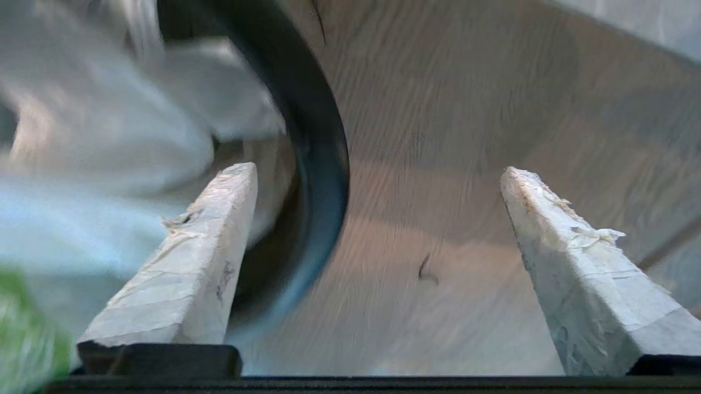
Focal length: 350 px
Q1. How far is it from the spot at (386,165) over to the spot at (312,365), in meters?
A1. About 0.422 meters

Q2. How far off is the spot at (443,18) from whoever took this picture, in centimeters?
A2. About 44.2 centimeters

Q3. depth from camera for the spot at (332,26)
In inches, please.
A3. About 16.9 inches

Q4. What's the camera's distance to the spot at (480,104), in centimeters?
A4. About 50.2 centimeters

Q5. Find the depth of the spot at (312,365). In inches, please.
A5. About 26.8 inches

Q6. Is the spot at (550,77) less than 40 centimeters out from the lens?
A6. No

